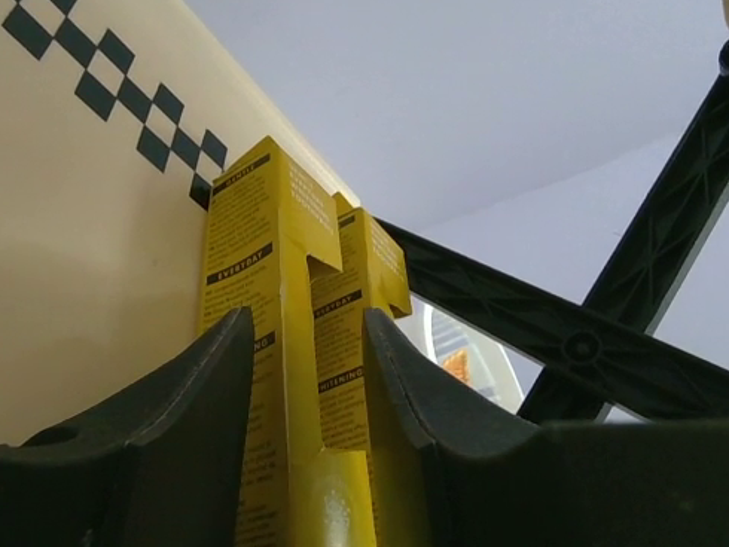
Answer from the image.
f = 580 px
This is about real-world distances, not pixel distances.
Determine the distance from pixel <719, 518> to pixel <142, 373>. around 14.1 cm
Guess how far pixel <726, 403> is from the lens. around 19.2 cm
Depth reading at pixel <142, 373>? around 15.0 cm
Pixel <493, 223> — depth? around 91.2 cm
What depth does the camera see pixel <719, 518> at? around 3.2 cm
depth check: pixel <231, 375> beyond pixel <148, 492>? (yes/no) yes
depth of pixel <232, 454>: around 12.3 cm
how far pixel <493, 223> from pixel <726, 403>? around 73.5 cm
